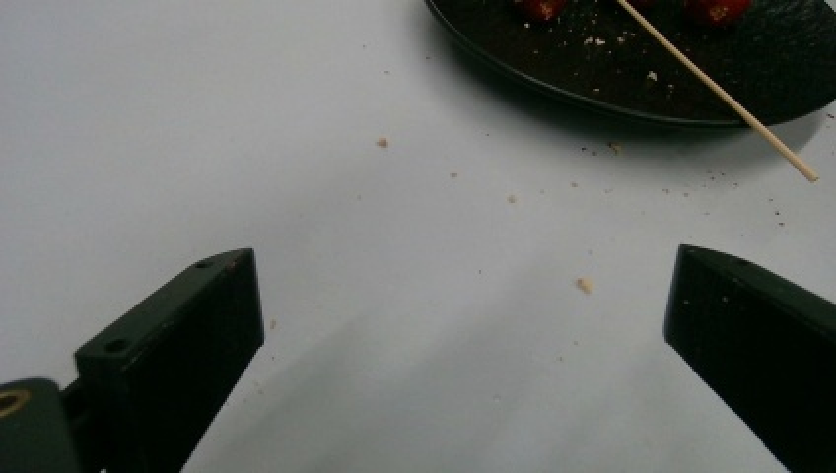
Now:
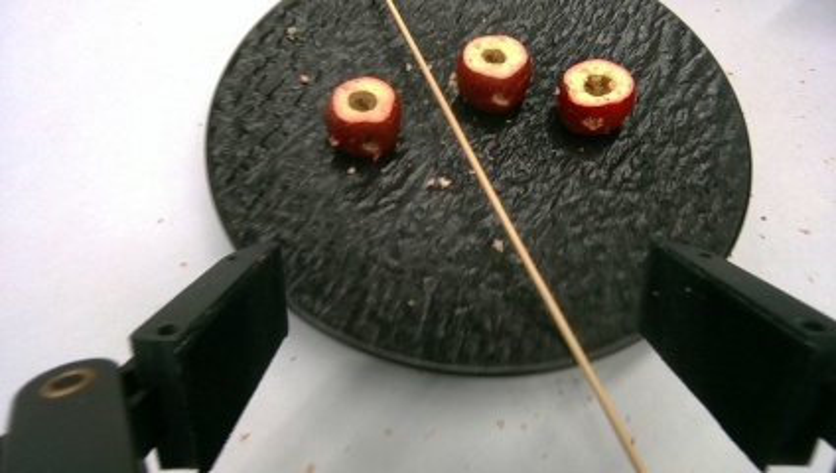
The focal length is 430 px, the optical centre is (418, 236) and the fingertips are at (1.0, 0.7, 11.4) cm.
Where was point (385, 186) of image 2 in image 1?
[554, 37]
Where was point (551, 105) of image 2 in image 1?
[680, 6]
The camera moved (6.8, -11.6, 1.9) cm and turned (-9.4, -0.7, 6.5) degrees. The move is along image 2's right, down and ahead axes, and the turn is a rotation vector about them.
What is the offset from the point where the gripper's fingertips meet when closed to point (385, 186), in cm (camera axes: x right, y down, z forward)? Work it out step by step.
Same point in image 1: (554, 37)
Lens distortion: small
Without the rotation = (554, 37) rotated by (9.4, 0.7, -6.5) degrees = (544, -74)
Parallax in y = -74 - 186 = -260 px
Pixels from centre = -74 - 236 = -310 px
Depth = (focal length * move down - pixels from centre * move ahead) / parallax = (430 * (-11.6) - (-310) * 1.9) / (-260) = (-4988 - (-589)) / (-260) = -4399 / (-260) = 16.9 cm
Right of the camera = (x - centre x) * depth / focal length = (385 - 418) * 16.9 / 430 = -1.3 cm
Down from the camera = (y - centre y) * depth / focal length = (186 - 236) * 16.9 / 430 = -2.0 cm
From the fingertips = (right, down, depth) - fingertips = (-1.3, -2.0, 16.9) - (1.0, 0.7, 11.4) = (-2.3, -2.7, 5.5) cm
Between the fingers? no
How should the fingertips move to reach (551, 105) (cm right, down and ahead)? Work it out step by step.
Same point in image 1: (680, 6)
Lens distortion: small
Without the rotation = (680, 6) rotated by (9.4, 0.7, -6.5) degrees = (683, -131)
Parallax in y = -131 - 105 = -236 px
Pixels from centre = -131 - 236 = -367 px
Depth = (focal length * move down - pixels from centre * move ahead) / parallax = (430 * (-11.6) - (-367) * 1.9) / (-236) = (-4988 - (-697.3)) / (-236) = -4290.7 / (-236) = 18.2 cm
Right of the camera = (x - centre x) * depth / focal length = (551 - 418) * 18.2 / 430 = 5.6 cm
Down from the camera = (y - centre y) * depth / focal length = (105 - 236) * 18.2 / 430 = -5.5 cm
From the fingertips = (right, down, depth) - fingertips = (5.6, -5.5, 18.2) - (1.0, 0.7, 11.4) = (4.6, -6.2, 6.8) cm
Between the fingers? no
